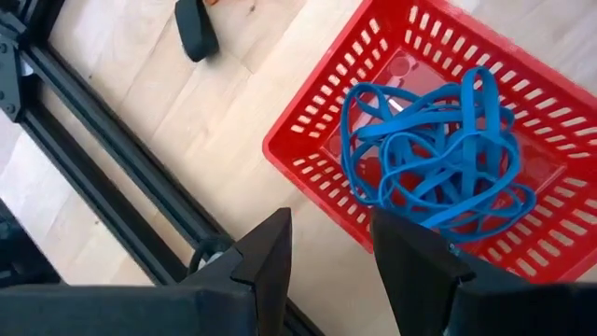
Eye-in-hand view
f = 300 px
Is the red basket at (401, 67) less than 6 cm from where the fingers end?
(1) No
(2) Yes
1
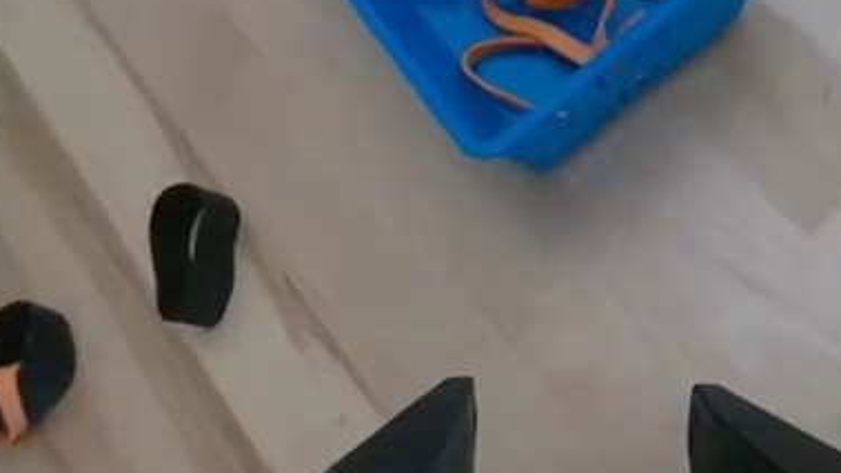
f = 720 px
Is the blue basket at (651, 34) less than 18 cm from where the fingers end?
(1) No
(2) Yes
2
